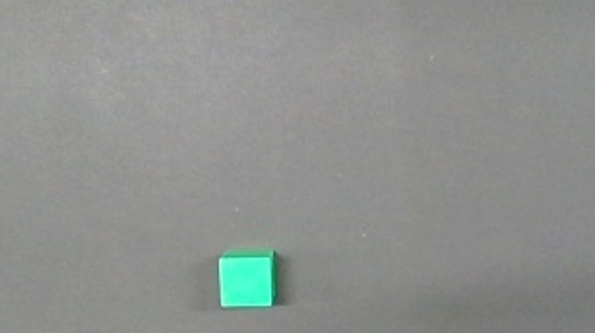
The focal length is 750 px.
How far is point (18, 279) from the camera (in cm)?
55.9
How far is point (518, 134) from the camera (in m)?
0.545
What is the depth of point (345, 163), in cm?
54.7
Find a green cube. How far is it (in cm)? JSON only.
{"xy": [247, 270], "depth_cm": 54.4}
